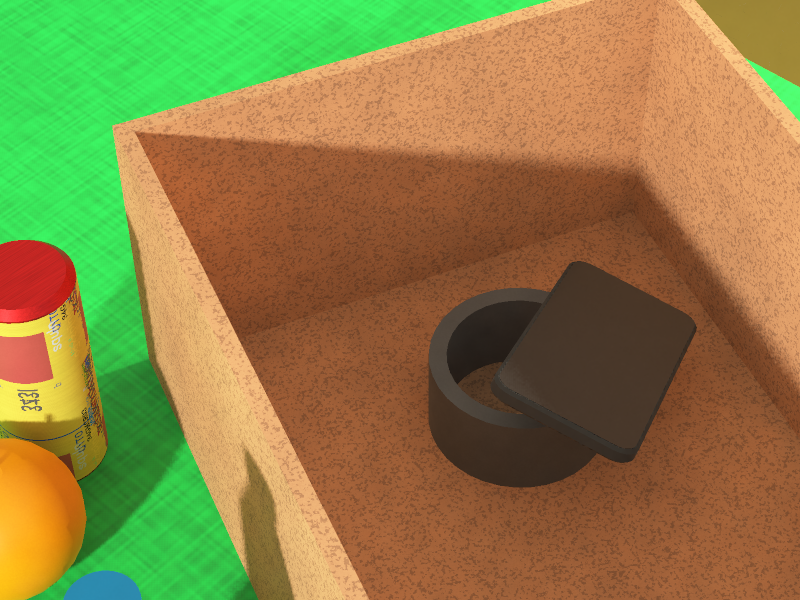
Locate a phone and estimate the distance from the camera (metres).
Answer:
(596, 361), 0.921 metres

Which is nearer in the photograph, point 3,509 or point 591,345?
point 3,509

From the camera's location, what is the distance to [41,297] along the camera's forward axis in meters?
0.87

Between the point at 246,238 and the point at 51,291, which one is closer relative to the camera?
the point at 51,291

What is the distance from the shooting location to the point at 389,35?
120.7 centimetres

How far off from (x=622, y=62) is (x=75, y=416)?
34.0cm

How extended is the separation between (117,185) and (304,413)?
211 millimetres

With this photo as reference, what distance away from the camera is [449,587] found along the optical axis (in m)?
0.92

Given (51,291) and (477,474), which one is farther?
(477,474)

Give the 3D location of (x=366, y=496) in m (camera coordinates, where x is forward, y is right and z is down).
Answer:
(0.957, -0.017, 0.100)

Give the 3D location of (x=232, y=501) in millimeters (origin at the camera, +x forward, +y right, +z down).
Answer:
(902, -80, 96)

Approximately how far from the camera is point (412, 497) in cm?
95.6

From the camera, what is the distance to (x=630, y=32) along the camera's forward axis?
0.99 m

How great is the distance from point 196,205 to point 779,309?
29.9cm

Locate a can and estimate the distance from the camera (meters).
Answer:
[48,358], 0.891 meters

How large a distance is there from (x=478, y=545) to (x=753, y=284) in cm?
19.8

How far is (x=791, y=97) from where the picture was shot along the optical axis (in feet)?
3.82

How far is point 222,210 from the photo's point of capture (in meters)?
0.96

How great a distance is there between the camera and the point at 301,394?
100.2 centimetres
